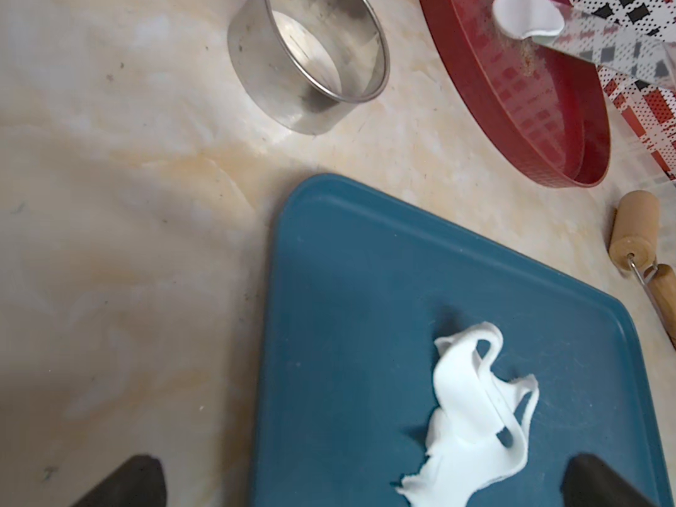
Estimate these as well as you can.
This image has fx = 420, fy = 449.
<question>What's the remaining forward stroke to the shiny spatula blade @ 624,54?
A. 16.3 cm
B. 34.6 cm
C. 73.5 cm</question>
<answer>B</answer>
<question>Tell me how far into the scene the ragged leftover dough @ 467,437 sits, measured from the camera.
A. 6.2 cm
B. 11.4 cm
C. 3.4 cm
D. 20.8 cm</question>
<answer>D</answer>
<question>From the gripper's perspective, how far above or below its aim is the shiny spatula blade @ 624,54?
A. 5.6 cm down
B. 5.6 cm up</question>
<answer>B</answer>
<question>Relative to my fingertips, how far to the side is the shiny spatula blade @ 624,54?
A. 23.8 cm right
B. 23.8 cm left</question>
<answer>A</answer>
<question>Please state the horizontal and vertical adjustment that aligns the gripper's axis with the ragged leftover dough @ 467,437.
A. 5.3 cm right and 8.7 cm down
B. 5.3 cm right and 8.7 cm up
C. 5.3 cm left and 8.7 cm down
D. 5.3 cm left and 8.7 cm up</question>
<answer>A</answer>
